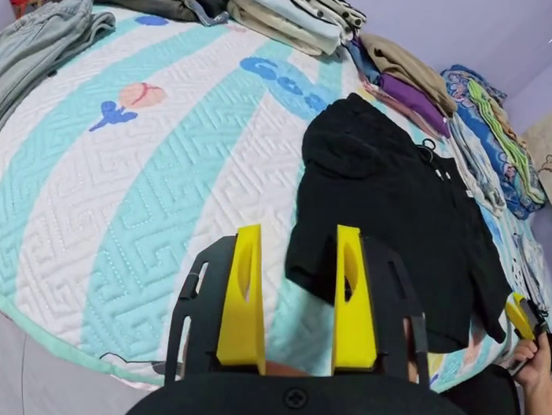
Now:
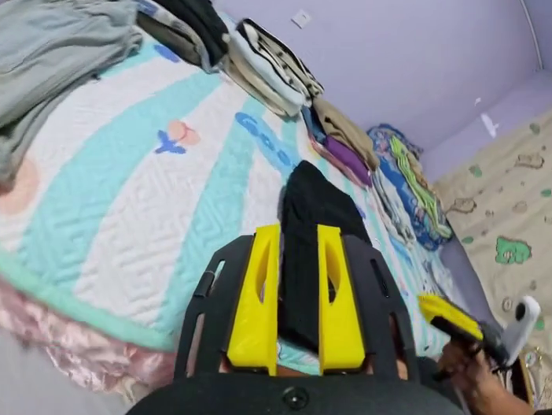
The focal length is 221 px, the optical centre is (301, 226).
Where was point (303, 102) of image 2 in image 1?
[341, 35]
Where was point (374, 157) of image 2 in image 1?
[450, 100]
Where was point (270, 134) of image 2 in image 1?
[297, 77]
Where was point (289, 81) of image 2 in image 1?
[318, 13]
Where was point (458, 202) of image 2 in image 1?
[550, 160]
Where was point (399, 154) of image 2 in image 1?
[479, 100]
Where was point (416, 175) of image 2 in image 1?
[502, 124]
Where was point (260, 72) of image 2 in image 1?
[276, 10]
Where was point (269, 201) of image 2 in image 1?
[275, 162]
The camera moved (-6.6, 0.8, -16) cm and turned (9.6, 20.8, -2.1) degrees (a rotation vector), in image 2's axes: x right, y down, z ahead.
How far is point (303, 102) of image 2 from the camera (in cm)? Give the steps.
Match in image 1: (341, 35)
Lens distortion: too large to triangulate
Depth ≈ 69.8 cm
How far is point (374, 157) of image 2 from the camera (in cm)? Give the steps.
Match in image 1: (450, 100)
Lens distortion: too large to triangulate
Depth ≈ 96.1 cm
